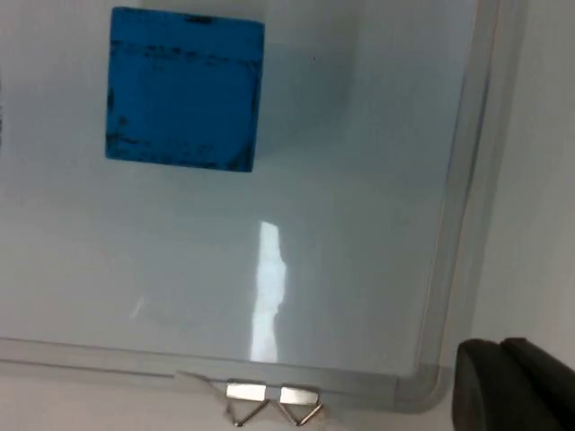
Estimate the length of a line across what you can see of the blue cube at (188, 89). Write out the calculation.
Real size ≈ 5.0 cm
Edge pixels: (108, 82), (260, 96)
Size in pixels = sqrt((260 - 108)^2 + (96 - 82)^2) = 153 px
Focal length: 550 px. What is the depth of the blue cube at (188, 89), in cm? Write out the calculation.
Depth = focal length * real size / size in pixels = 550 * 5.0 / 153 = 18.0 cm
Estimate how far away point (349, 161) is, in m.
0.239
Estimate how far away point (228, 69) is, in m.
0.182
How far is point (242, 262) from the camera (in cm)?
24.6
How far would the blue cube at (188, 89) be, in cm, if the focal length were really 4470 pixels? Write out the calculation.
Depth = focal length * real size / size in pixels = 4470 * 5.0 / 153 = 146.1 cm
